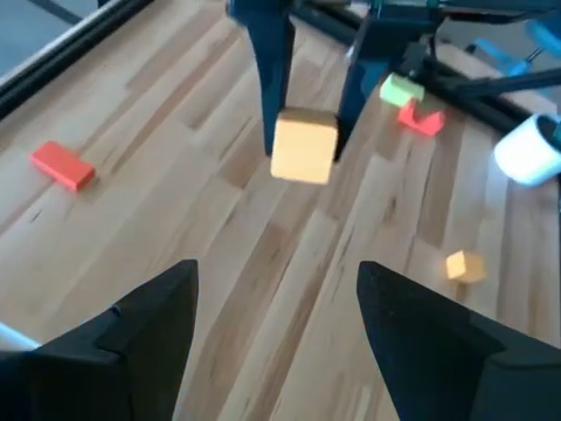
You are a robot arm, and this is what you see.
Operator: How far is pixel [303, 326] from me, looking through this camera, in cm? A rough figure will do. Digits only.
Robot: 41
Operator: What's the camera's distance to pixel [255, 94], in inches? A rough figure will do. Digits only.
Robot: 22
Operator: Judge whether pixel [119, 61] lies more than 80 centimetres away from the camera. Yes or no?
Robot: No
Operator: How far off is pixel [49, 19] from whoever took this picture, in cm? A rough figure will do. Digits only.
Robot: 162
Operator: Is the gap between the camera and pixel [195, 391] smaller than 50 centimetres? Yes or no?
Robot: Yes
